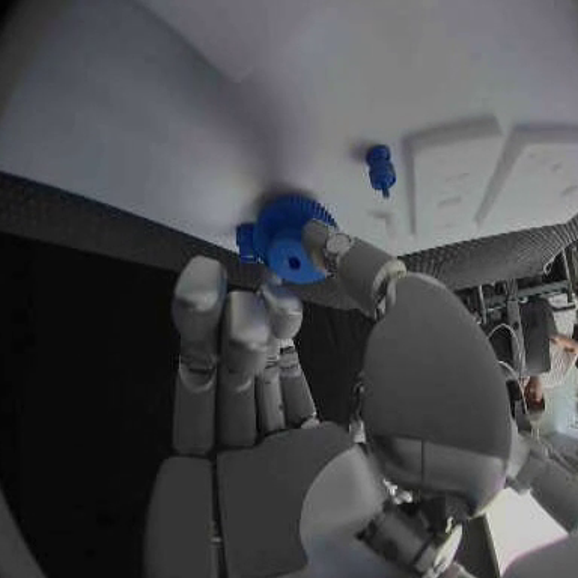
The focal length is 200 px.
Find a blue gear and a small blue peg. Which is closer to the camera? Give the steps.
Blue gear: pixel (288, 238), depth ≈ 11.7 cm
Small blue peg: pixel (381, 172), depth ≈ 8.9 cm
Comparison: 8.9 < 11.7
Answer: small blue peg
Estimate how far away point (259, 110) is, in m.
0.07
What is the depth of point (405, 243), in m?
0.21
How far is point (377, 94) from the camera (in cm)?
6.2
